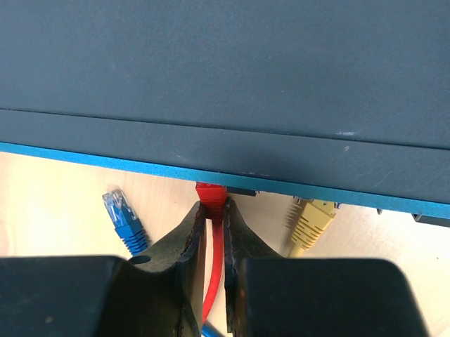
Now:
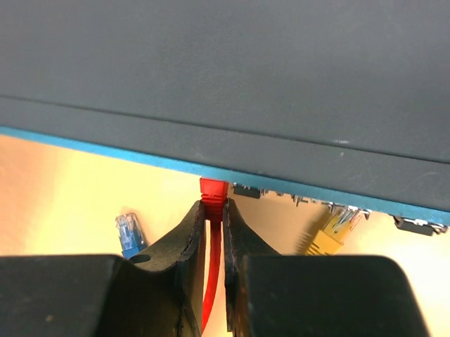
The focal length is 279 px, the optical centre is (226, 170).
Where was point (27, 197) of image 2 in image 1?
out of view
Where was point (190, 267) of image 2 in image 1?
on the gripper
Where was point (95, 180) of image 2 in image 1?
hidden
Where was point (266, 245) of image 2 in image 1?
on the gripper
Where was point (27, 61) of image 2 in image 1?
out of view
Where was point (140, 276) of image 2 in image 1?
on the gripper
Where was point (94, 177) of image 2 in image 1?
hidden
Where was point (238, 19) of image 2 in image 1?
out of view
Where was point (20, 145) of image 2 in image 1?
out of view
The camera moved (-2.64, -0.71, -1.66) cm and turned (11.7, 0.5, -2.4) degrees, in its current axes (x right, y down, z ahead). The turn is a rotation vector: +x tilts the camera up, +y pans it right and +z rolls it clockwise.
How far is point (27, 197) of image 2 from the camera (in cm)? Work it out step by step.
Same point in image 1: out of view, so can't triangulate
Depth ≈ 20.5 cm
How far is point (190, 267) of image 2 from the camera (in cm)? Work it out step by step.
Same point in image 1: it moves with the camera, so can't triangulate
Depth ≈ 6.3 cm
